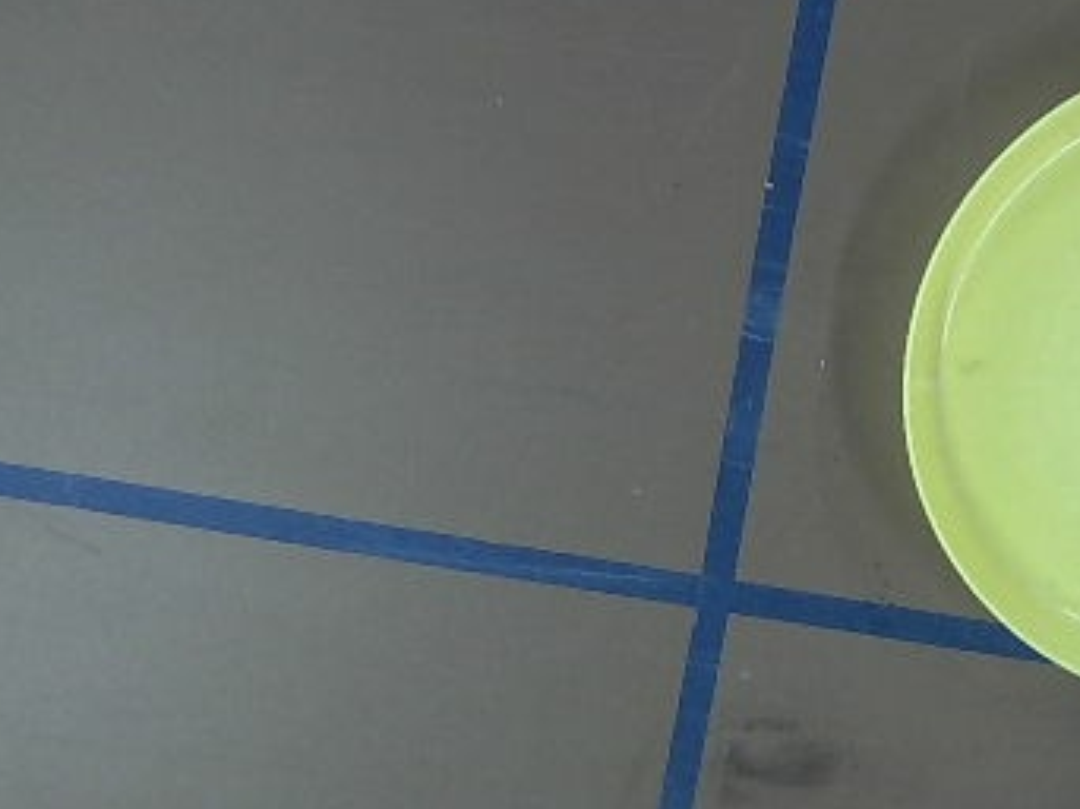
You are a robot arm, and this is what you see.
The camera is 411 millimeters above the table.
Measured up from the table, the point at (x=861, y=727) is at 0 millimeters.
